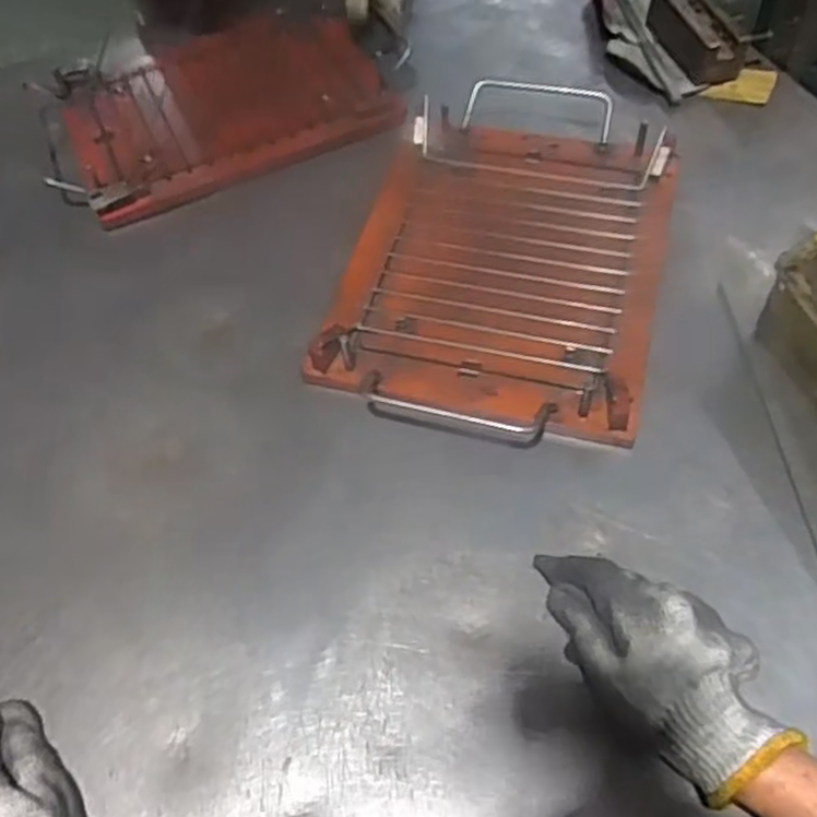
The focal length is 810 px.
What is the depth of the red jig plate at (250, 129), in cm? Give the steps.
Edge pixels: (80, 168), (373, 60)
Physical size ~ 31.0 cm
Size in the image = sqrt((373 - 80)**2 + (168 - 60)**2) = 312 px
Depth = focal length * physical size / size in the image = 810 * 31.0 / 312 = 80.5 cm
